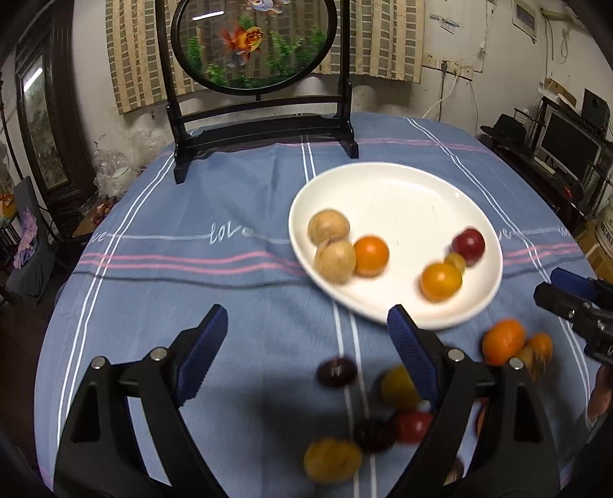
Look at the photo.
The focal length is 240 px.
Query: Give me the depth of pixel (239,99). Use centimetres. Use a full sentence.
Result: Pixel (239,99) is at a depth of 91.0 centimetres.
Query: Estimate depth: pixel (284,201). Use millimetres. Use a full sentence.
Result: Pixel (284,201) has a depth from the camera of 320 millimetres.
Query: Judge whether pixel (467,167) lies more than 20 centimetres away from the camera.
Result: yes
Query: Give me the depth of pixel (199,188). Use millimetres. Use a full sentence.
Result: The distance from the camera to pixel (199,188) is 356 millimetres.
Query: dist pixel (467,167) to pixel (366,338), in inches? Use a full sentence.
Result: Pixel (467,167) and pixel (366,338) sit about 16.3 inches from each other.
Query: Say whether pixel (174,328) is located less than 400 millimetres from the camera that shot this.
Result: yes
